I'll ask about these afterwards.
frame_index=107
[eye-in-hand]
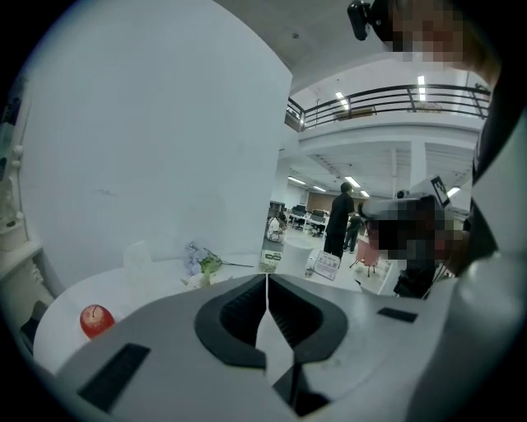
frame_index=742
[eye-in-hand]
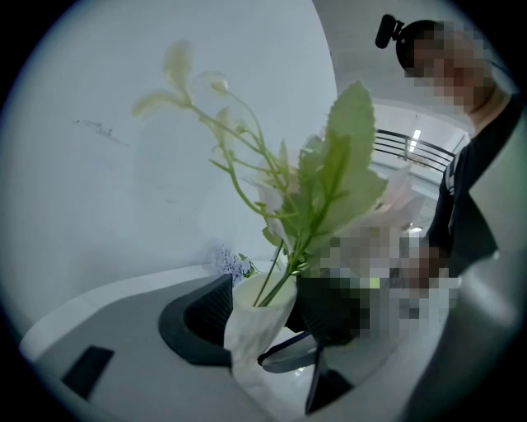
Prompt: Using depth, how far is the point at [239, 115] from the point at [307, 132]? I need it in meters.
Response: 0.42 meters

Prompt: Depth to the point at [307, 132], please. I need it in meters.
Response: 0.56 meters

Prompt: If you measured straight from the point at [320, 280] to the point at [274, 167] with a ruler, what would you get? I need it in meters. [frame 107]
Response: 0.66 meters

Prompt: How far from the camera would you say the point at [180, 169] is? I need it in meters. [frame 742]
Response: 0.25 meters

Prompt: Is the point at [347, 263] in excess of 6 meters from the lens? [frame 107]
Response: nope

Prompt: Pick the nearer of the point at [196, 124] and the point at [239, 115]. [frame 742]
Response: the point at [196, 124]

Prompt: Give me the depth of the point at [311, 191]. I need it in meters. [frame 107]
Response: 4.85 meters

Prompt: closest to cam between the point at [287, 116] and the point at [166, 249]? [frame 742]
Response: the point at [166, 249]

